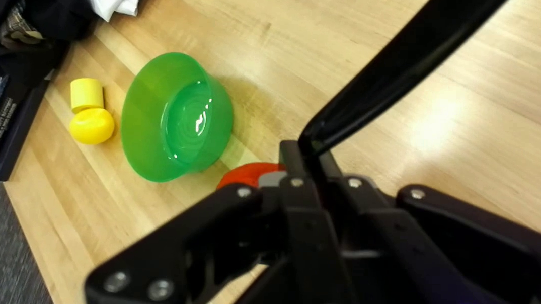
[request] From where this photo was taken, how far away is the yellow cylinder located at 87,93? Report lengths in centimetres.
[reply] 45.1
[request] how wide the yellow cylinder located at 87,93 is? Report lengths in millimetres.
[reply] 38
